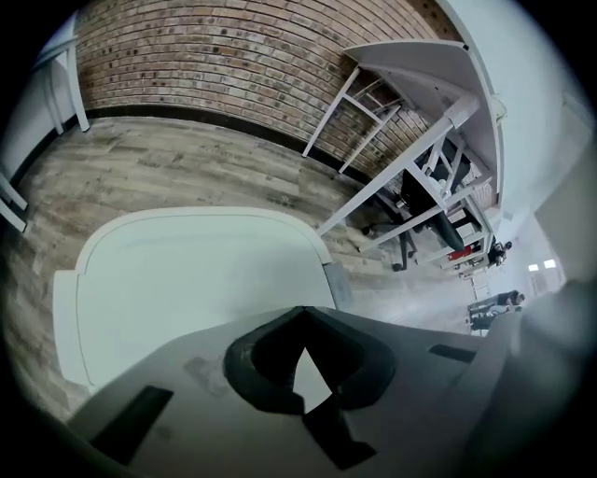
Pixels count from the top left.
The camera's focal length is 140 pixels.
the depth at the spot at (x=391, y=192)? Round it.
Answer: 50 inches
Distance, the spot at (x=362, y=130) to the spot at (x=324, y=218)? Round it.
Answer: 29 inches
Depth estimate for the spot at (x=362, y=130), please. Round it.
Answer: 32 inches
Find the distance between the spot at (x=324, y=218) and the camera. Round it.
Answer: 31 inches
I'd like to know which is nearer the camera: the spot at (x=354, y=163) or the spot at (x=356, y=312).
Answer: The spot at (x=356, y=312)
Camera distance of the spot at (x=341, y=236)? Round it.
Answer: 31 inches
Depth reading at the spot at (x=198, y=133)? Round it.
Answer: 25 inches
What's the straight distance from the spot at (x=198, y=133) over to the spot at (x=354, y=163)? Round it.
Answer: 47 inches
